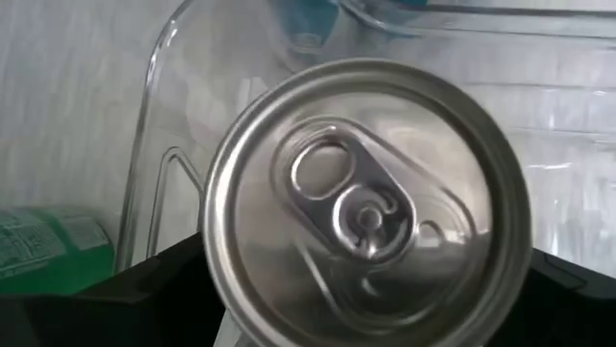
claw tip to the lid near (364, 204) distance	4 centimetres
